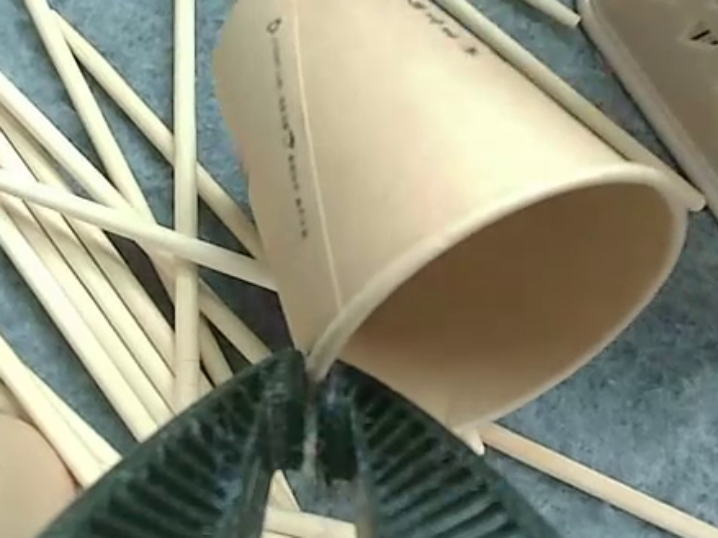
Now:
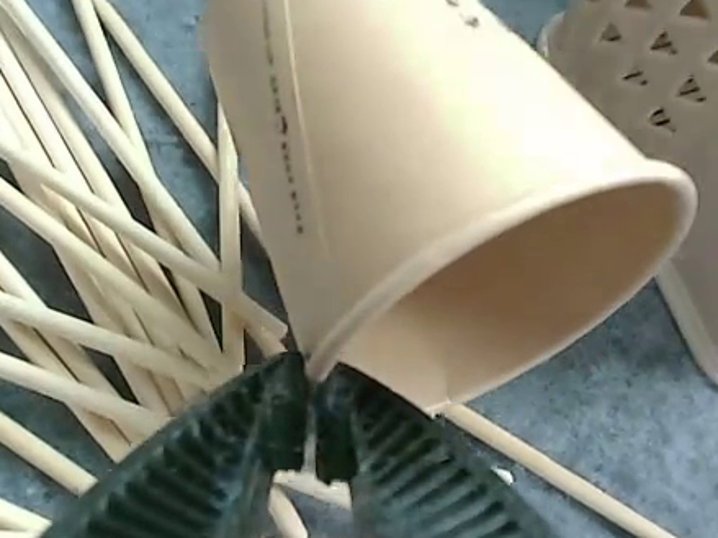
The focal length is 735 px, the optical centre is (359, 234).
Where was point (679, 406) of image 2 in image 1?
out of view
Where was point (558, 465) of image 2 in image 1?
[652, 498]
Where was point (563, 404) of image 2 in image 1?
[653, 428]
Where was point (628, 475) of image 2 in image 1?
out of view
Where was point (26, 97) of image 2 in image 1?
[10, 164]
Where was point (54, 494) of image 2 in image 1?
out of view
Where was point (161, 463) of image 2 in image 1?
on the gripper
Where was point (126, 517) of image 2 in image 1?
on the gripper
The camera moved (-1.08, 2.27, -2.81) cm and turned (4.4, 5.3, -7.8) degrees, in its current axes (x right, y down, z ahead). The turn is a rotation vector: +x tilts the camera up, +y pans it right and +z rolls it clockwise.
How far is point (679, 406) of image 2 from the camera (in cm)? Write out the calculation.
Same point in image 1: out of view, so can't triangulate
Depth by eye ≈ 22.7 cm
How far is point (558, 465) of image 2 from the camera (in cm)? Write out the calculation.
Same point in image 1: (652, 498)
Lens distortion: small
Without the rotation = (652, 498) rotated by (-4.4, -5.3, 7.8) degrees = (542, 588)
Disparity in y = 588 − 465 = 123 px
Pixels from centre = 588 − 234 = 354 px
Depth = (focal length × move down − pixels from centre × move ahead) ÷ disparity = (735 × 2.27 − 354 × (-2.81)) ÷ 123 = (1668.45 − (-994.74)) ÷ 123 = 2663.19 ÷ 123 = 21.7 cm
